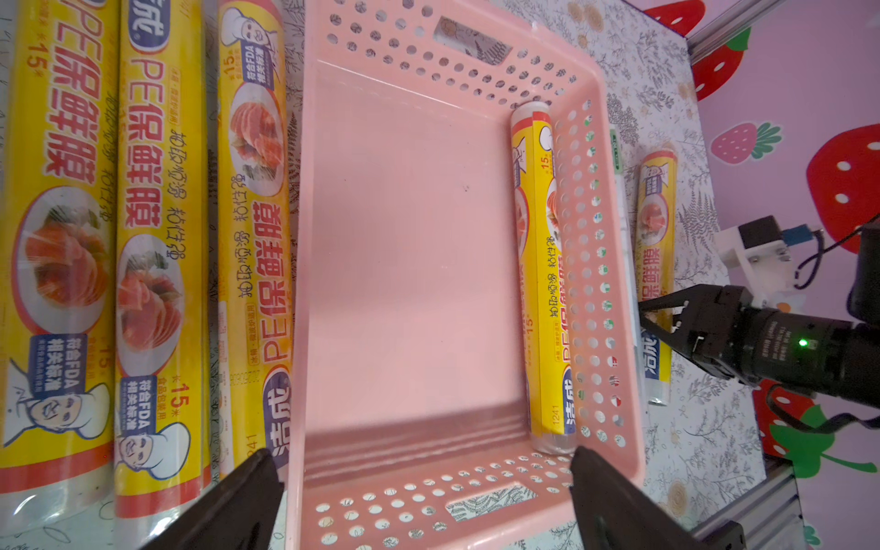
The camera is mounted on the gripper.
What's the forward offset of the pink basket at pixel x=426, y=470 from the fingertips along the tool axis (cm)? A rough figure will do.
Roughly 9 centimeters

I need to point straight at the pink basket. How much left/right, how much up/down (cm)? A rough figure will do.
Left: 0 centimeters, then down: 14 centimeters

